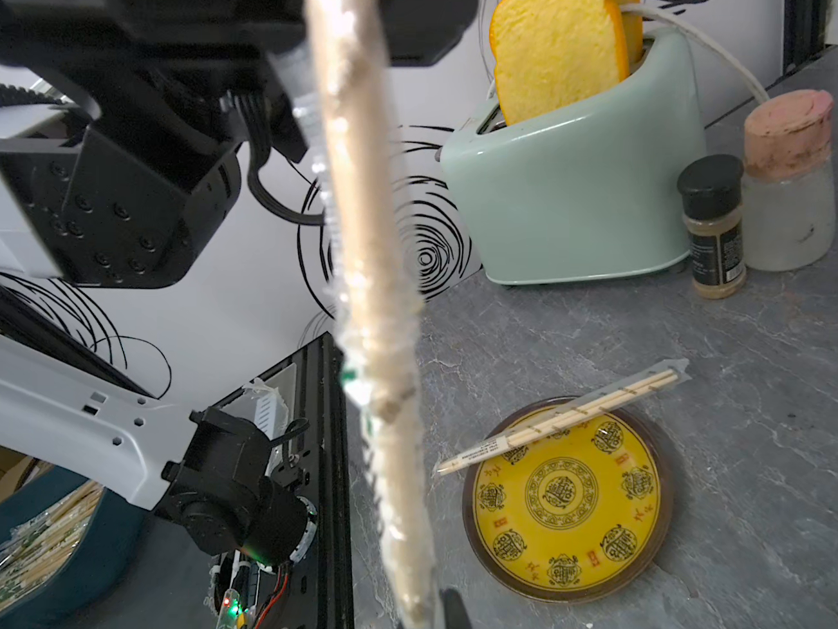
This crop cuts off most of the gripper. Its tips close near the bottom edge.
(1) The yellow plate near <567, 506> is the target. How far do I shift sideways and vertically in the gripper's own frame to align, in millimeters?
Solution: right by 97 millimeters / down by 141 millimeters
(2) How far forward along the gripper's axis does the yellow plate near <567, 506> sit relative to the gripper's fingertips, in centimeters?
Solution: 17.8 centimeters
